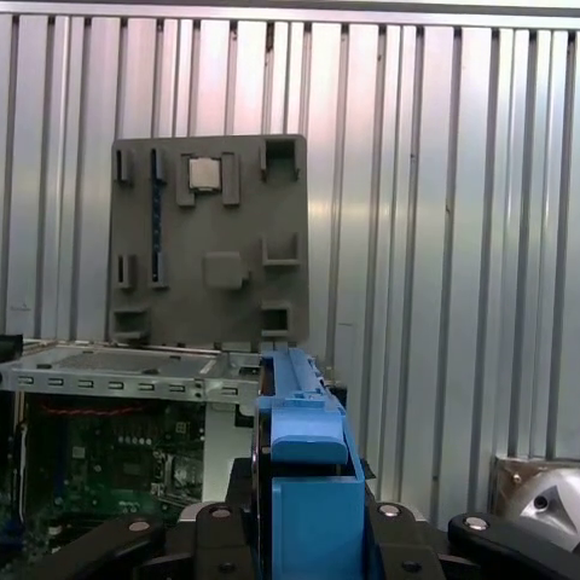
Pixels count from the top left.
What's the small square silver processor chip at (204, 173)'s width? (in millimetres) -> Just about 31 mm.
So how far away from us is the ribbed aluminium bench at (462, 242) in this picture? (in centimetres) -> 50.9 cm from the camera.
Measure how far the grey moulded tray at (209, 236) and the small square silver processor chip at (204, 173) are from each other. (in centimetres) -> Around 6.5 cm, point to point.
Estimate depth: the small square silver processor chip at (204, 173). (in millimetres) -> The depth is 497 mm.
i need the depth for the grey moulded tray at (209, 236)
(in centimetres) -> 50.7 cm.
